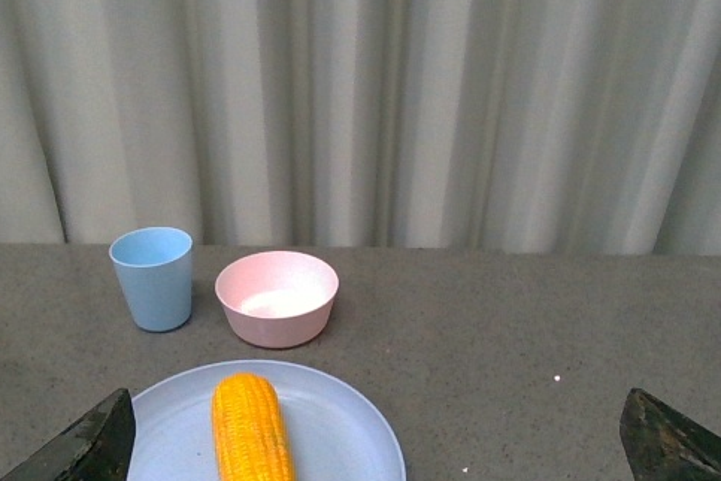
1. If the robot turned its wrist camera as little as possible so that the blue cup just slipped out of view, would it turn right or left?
right
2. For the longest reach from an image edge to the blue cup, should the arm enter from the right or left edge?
right
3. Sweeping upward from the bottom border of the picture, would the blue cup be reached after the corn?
yes
